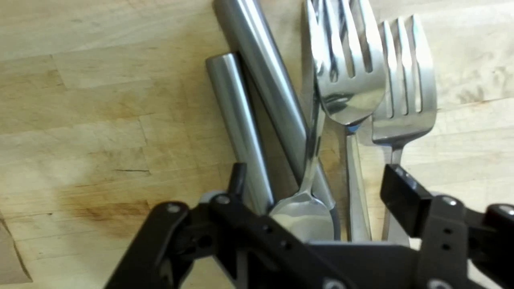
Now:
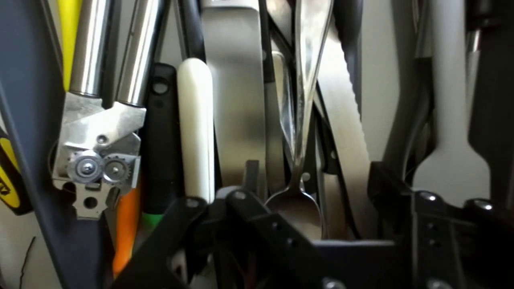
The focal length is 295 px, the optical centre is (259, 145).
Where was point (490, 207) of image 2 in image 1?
on the gripper
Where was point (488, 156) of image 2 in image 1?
out of view
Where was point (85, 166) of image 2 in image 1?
out of view
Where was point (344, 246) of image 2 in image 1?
on the gripper
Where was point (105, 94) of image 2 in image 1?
out of view
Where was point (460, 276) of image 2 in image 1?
on the gripper
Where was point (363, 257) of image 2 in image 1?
on the gripper
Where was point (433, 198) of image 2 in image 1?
on the gripper
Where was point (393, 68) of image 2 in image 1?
out of view
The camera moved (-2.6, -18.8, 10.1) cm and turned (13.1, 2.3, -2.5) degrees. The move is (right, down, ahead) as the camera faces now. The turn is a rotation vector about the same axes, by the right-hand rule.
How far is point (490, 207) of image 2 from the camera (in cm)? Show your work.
In image 1: it moves with the camera, so can't triangulate
Depth by eye ≈ 11.2 cm
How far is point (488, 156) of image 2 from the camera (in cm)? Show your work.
In image 1: out of view, so can't triangulate
Depth by eye ≈ 22.3 cm
